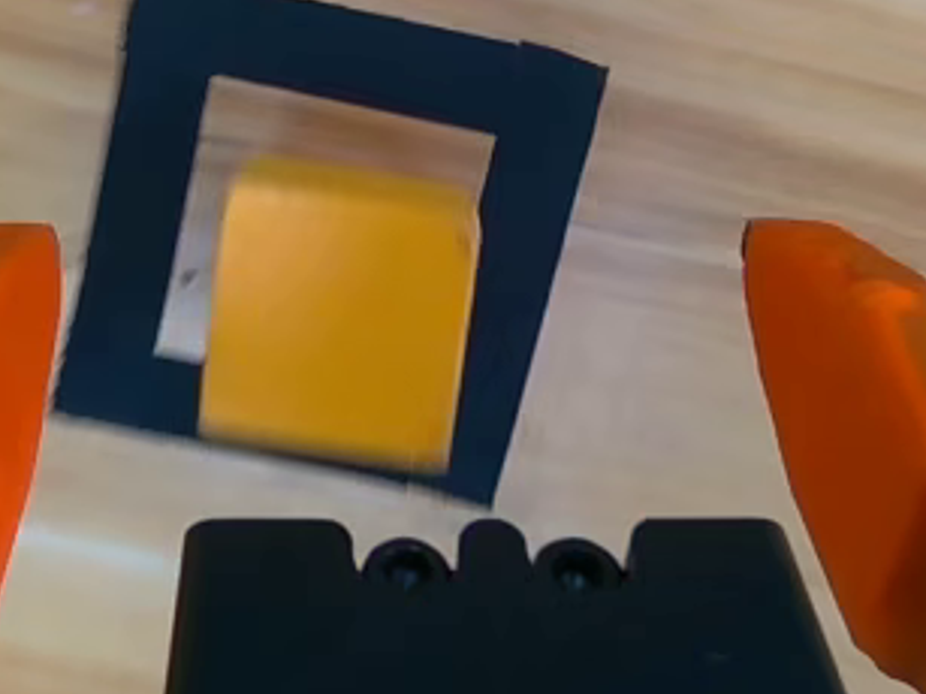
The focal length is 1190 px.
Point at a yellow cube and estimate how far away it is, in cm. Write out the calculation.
Position in the image: (345, 264)
Edge pixels: (215, 294), (466, 330)
Span in pixels = sqrt((466 - 215)**2 + (330 - 294)**2) = 254 px
Physical span ~ 3.8 cm
Distance from the camera = focal length * physical span / span in pixels = 1190 * 3.8 / 254 = 17.8 cm
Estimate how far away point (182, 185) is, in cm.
25.8
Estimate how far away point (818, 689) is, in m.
0.071
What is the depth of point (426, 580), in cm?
8.0
